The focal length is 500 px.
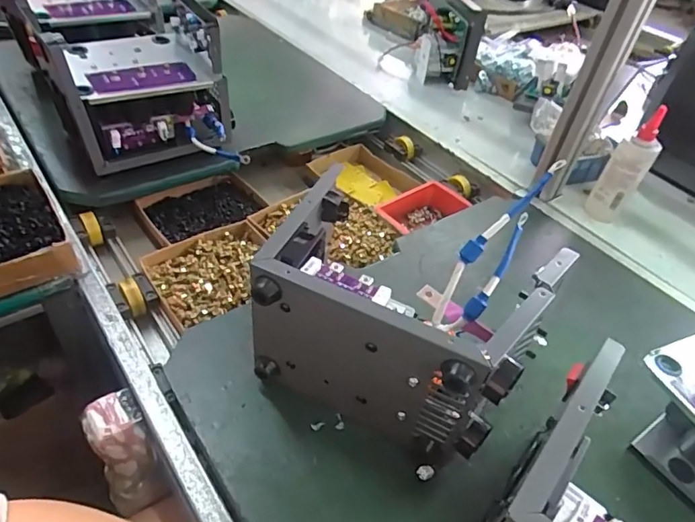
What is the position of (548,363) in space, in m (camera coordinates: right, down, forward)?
(0.221, 0.112, 0.544)

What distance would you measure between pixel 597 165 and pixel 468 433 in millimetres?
583

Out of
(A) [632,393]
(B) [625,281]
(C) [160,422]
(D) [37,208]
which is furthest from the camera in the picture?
(B) [625,281]

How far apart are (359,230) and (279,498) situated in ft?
1.33

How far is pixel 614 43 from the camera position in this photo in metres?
0.64

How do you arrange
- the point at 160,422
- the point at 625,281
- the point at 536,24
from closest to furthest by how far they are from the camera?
the point at 160,422
the point at 625,281
the point at 536,24

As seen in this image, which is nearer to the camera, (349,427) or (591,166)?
(349,427)

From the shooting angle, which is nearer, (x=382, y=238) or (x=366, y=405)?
(x=366, y=405)

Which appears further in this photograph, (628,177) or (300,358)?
(628,177)

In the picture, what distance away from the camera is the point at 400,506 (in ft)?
1.39

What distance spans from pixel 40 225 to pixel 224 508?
1.327 ft

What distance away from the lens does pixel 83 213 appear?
67.9 centimetres

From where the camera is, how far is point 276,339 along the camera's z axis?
45.8 cm

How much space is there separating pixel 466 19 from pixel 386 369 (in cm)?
90.1

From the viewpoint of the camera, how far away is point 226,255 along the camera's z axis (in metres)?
0.68

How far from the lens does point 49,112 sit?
32.52 inches

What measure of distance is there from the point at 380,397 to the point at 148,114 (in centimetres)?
53.5

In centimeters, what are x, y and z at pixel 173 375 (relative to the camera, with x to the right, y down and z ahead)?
(-17.6, 11.6, 50.1)

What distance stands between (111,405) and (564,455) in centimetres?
41.1

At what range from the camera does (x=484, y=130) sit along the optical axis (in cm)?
100.0

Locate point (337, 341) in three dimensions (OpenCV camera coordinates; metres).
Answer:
(-0.009, 0.068, 0.419)

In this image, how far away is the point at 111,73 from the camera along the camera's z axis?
0.66 m

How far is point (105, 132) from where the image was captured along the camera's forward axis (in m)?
0.68
